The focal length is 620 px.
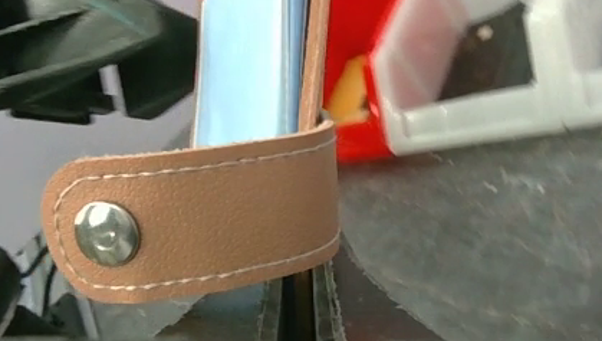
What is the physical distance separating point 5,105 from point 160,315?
0.998ft

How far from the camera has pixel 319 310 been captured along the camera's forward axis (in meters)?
0.093

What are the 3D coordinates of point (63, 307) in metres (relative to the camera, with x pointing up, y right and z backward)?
(-0.134, -0.233, -0.613)

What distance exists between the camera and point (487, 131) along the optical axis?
382 millimetres

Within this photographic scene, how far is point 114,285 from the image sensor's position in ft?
0.290

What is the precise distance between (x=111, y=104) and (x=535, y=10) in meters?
0.243

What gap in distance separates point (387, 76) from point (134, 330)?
30.2 cm

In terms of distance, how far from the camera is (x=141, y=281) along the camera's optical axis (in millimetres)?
89

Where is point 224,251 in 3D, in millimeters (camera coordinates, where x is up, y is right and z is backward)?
(-12, -11, -91)

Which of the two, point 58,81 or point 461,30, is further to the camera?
point 461,30

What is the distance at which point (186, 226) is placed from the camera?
90mm

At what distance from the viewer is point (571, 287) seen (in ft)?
1.035

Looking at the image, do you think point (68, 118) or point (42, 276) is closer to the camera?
point (68, 118)

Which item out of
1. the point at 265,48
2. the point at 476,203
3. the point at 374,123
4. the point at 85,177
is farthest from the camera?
the point at 374,123

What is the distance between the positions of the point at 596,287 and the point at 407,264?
118mm

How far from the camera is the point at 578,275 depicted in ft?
1.041

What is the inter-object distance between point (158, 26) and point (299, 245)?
0.160 m

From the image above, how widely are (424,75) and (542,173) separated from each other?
0.405 ft

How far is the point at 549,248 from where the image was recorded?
33.9 cm

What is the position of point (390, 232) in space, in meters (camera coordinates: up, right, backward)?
(-0.042, 0.061, -0.422)

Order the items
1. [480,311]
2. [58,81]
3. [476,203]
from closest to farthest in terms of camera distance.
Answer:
[58,81], [480,311], [476,203]

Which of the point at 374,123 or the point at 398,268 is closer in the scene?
the point at 398,268

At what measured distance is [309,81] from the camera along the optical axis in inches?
4.34
